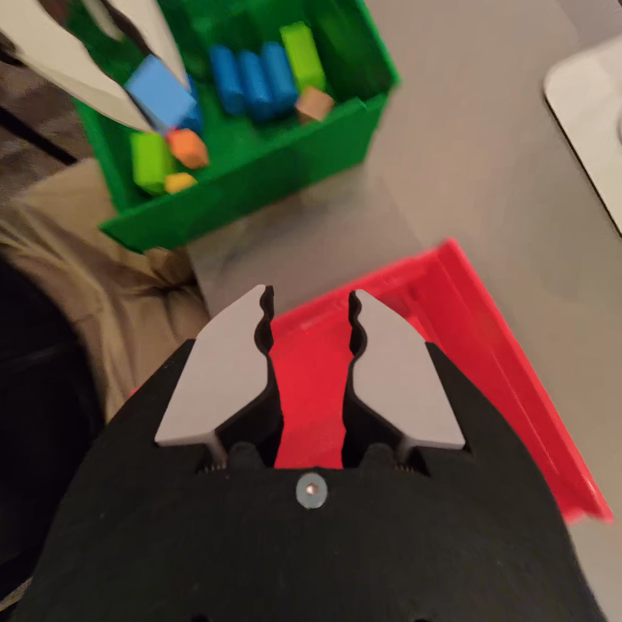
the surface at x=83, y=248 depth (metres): 0.333
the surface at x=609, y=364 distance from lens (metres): 0.272
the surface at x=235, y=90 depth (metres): 0.296
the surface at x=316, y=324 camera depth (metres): 0.271
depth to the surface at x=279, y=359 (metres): 0.300
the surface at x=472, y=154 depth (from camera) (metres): 0.301
